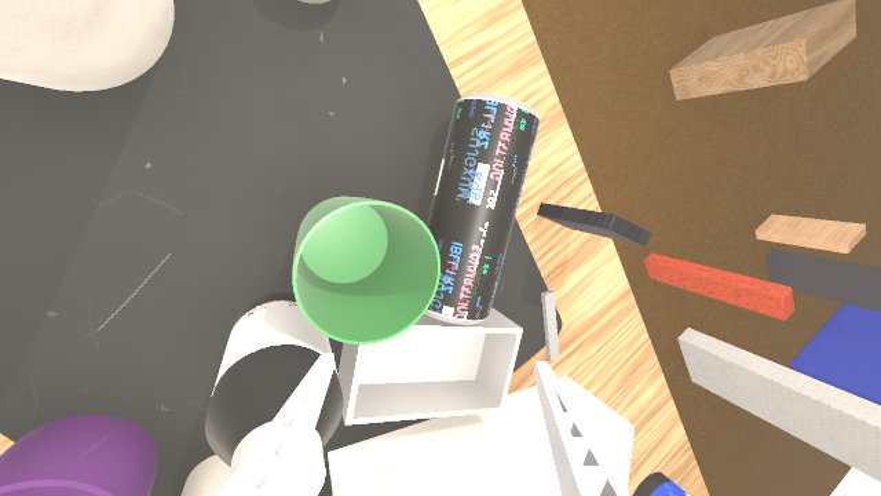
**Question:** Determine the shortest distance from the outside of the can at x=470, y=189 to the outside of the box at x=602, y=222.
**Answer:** 1.7 inches

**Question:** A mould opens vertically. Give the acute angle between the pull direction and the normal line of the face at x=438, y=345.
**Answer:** 0°

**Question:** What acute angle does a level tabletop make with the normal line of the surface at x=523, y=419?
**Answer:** 0°

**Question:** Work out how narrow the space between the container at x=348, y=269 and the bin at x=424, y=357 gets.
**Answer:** 0.3 inches

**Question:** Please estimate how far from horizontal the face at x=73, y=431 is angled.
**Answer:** 86°

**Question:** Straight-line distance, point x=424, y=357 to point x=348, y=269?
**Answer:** 3.5 inches

